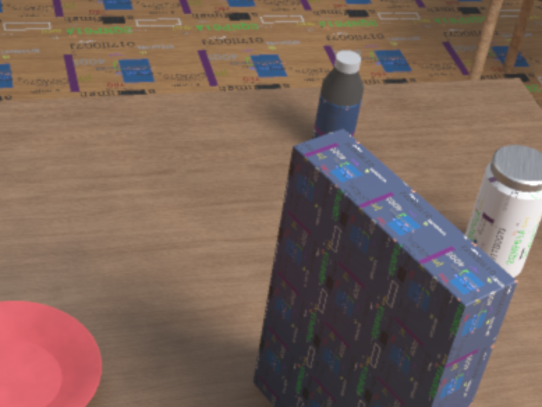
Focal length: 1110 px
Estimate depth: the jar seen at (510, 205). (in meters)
1.184 m
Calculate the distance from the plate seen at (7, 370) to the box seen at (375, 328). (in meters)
0.388 m
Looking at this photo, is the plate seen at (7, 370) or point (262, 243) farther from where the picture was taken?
Point (262, 243)
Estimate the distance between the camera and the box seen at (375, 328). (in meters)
0.892 m
